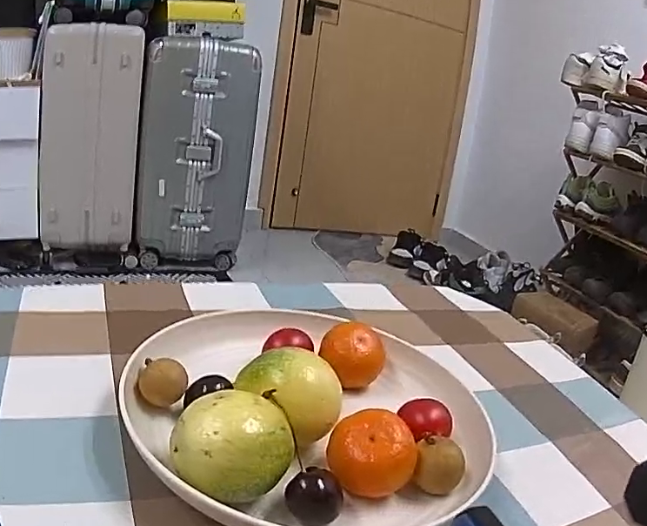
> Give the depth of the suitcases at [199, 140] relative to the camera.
1.54 meters from the camera.
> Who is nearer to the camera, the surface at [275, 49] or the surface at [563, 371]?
The surface at [563, 371] is the nearer one.
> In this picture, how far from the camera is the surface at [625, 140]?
Maybe 1.44 meters.
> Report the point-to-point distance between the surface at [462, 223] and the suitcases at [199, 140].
That's roughly 1.50 meters.
